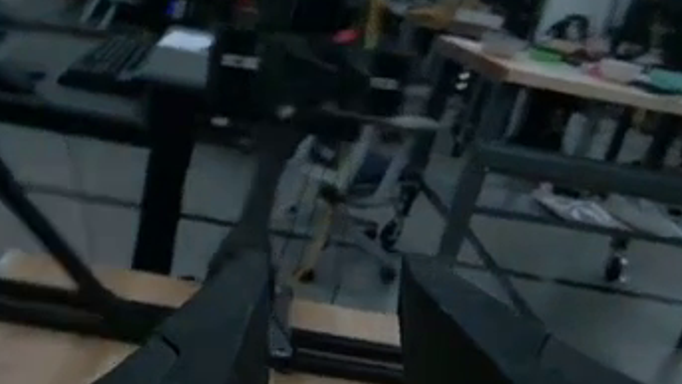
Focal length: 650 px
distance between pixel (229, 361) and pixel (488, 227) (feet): 13
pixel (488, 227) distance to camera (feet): 13
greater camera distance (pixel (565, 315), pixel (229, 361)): pixel (565, 315)
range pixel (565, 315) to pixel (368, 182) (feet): 4
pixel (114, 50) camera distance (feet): 5
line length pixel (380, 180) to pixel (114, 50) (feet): 5
